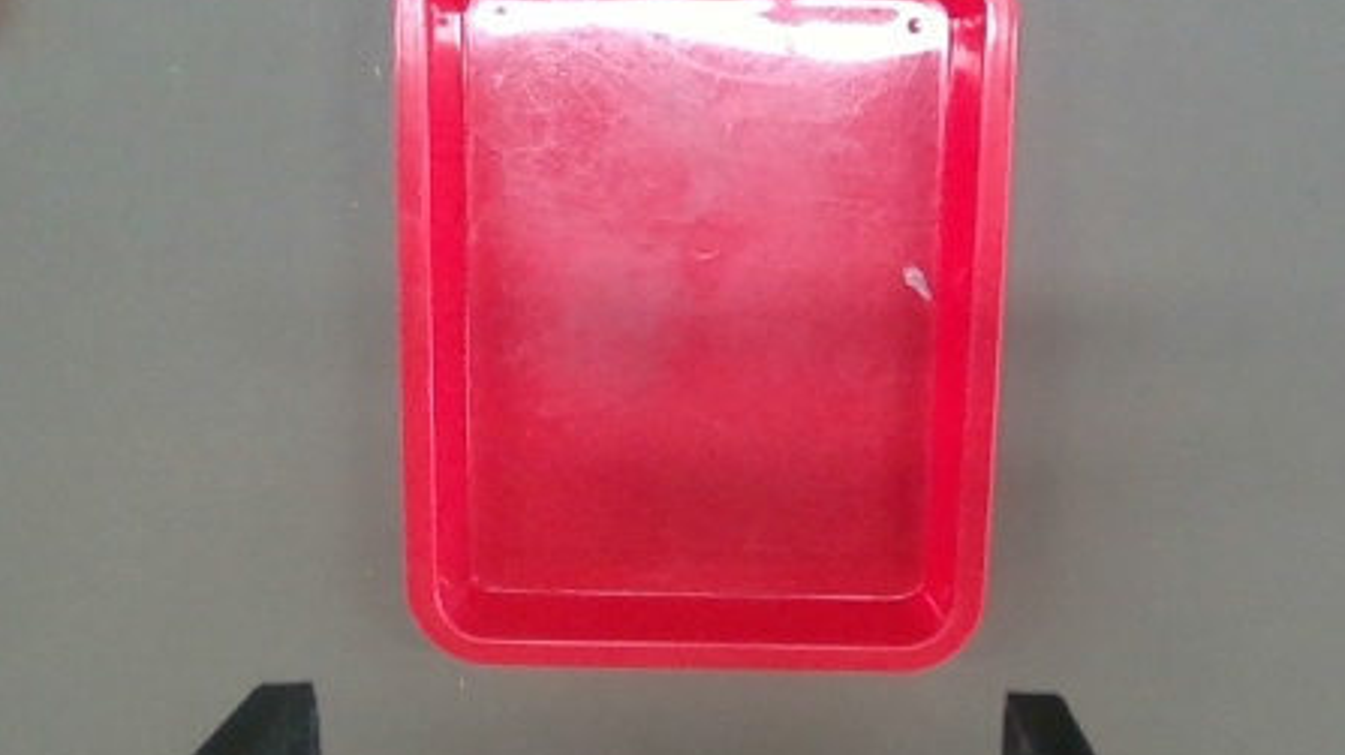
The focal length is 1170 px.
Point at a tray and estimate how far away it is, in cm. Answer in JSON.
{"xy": [699, 293], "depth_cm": 54.2}
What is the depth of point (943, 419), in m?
0.541
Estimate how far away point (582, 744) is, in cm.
57.7
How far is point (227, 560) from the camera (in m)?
0.561
